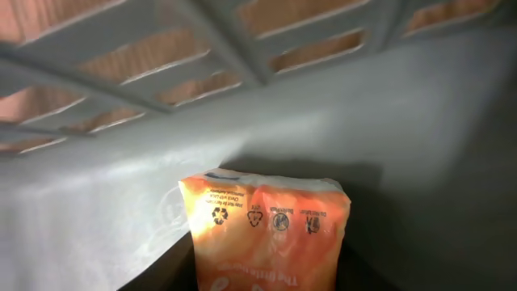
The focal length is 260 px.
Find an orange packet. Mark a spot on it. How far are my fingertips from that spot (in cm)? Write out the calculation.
Where the fingertips would meet: at (257, 238), depth ≈ 9.5 cm
Orange packet: at (266, 234), depth ≈ 6.6 cm
Forward = object depth - fingertip depth = 6.6 - 9.5 = -2.9 cm
Right of the fingertips ≈ 0.3 cm
Down from the fingertips ≈ -1.1 cm
Total distance = √(forward² + right² + down²) = √((-2.9)² + 0.3² + (-1.1)²) = 3.1 cm
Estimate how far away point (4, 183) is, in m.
0.129
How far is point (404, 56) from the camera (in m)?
0.086
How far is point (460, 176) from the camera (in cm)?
8.5
